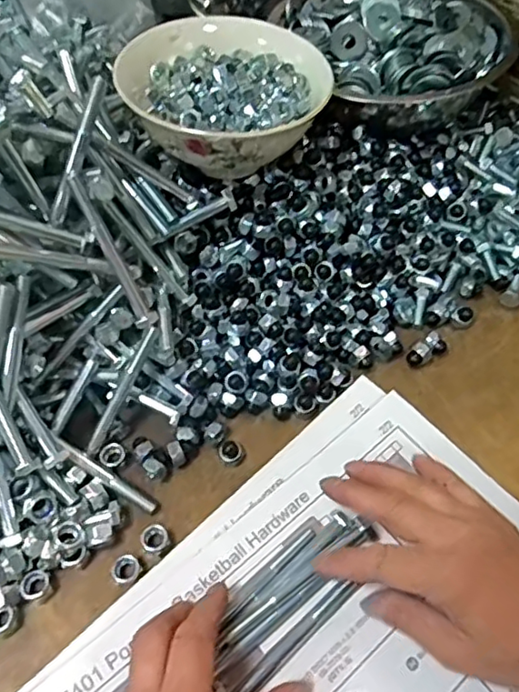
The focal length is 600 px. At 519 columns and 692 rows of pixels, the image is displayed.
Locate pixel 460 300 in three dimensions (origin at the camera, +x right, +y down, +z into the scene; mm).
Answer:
(165, -37, 486)

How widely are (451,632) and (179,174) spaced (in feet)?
1.14

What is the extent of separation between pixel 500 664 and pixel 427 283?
0.931 feet

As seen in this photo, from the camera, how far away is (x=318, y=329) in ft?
1.45

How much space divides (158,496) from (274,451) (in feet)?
0.28

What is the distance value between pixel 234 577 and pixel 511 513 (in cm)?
18.0

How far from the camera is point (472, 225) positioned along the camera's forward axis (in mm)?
494

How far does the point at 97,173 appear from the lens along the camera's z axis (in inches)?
14.93

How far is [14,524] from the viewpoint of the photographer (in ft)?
1.21

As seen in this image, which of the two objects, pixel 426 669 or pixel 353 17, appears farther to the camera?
pixel 353 17

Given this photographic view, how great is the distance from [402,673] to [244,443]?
0.17 m

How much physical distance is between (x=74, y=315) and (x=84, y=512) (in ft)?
0.45

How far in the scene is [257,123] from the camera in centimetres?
40.9

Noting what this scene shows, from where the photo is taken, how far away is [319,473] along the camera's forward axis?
0.40 meters

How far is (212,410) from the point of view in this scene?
43.1 cm

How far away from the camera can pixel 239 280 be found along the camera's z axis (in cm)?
44.5

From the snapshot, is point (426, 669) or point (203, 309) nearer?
point (426, 669)

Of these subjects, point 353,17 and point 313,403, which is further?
point 353,17

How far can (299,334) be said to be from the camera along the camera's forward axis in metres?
0.44

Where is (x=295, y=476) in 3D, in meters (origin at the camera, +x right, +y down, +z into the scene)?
(0.025, 0.087, 0.400)

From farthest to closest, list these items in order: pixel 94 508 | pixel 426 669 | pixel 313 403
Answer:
1. pixel 313 403
2. pixel 94 508
3. pixel 426 669

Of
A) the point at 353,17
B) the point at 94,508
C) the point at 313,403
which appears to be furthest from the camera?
the point at 353,17

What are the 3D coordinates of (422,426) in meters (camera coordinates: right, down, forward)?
(0.113, 0.055, 0.410)
